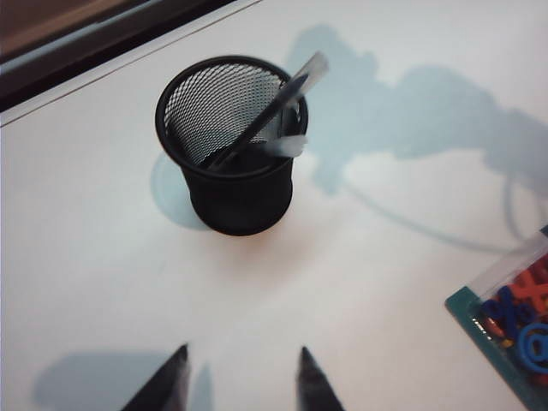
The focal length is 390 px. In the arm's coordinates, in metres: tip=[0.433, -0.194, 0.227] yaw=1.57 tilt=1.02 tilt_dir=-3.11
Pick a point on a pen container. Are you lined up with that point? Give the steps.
Pen container: pixel (233, 183)
Where the gripper would land if lowered vertically: (277, 403)
Error right in the picture ≈ -0.024 m
Error up in the picture ≈ 0.108 m
Picture right, in the arm's axes = (cos(yaw), sin(yaw)) = (cos(1.57), sin(1.57)) = (0.001, 1.000)
Picture up, in the arm's axes = (-sin(yaw), cos(yaw)) = (-1.000, 0.001)
Move = error right × picture right + error up × picture up = -0.024 × (0.001, 1.000) + 0.108 × (-1.000, 0.001) = (-0.108, -0.024) m
Target = tip + move = (0.433, -0.194) + (-0.108, -0.024) = (0.325, -0.218) m
Distance to move = √((-0.108)² + (-0.024)²) = 0.111 m
Lined up (within 0.02 m)? 0.111 ≥ 0.02, so no
